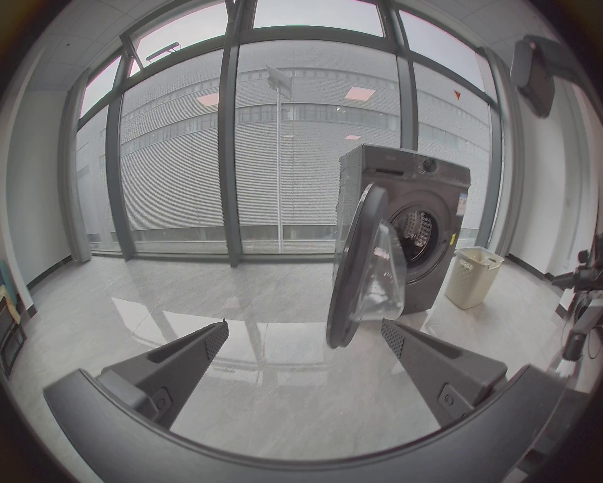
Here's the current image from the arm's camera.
[request] Which one is more in the foreground, pixel (374, 158) or pixel (382, 308)?
[reply] pixel (382, 308)
[request] Depth comparison between pixel (373, 236) and pixel (255, 265): which is farther?
[reply] The farther one is pixel (255, 265).
[request] Is the distance from the camera to pixel (276, 173) greater than the distance to pixel (318, 309)?
[reply] yes
[request] Q: distance between pixel (318, 309) and pixel (255, 265)?
[reply] roughly 71.5cm
[request] Need depth of pixel (368, 117) from the camera.
[reply] 108.1cm, roughly.
[request] How far is it from pixel (276, 173) over to pixel (382, 308)?
[reply] Around 121.5cm.
